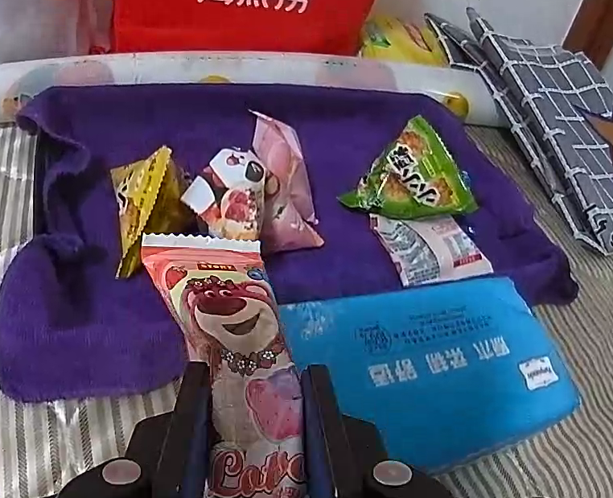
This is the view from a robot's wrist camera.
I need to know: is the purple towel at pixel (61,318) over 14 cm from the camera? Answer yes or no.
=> Yes.
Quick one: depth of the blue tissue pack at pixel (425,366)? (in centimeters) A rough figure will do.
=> 20 cm.
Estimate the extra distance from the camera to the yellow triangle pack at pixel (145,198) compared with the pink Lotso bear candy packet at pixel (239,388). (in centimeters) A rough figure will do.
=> 13 cm.
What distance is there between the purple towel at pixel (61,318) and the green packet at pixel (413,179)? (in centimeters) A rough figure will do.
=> 23 cm.
